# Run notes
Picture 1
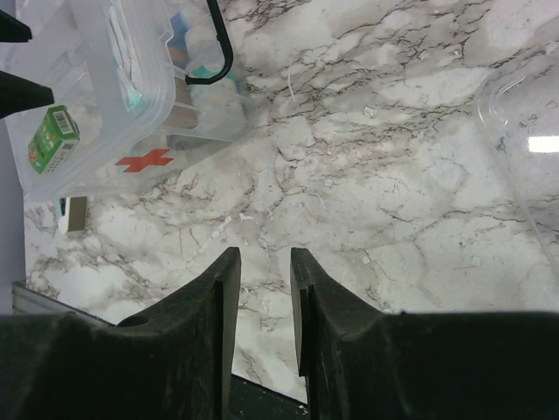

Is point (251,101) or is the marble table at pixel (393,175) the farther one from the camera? point (251,101)
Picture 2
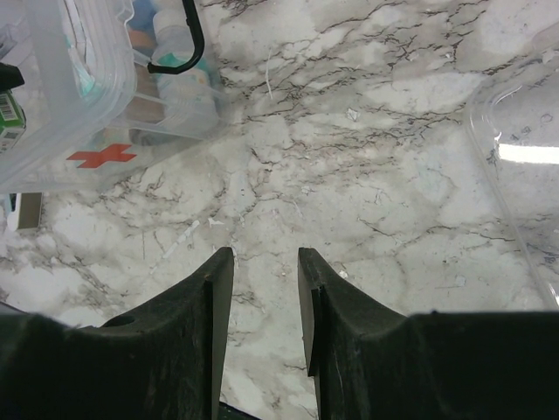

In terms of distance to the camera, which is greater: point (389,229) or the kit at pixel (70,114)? point (389,229)
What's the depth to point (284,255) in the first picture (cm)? 33.3
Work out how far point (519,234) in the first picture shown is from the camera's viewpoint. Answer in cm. 23.5
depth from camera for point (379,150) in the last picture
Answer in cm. 25.2
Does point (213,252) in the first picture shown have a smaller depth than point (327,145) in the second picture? no
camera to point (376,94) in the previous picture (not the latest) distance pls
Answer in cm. 27.8
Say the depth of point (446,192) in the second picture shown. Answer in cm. 23.4
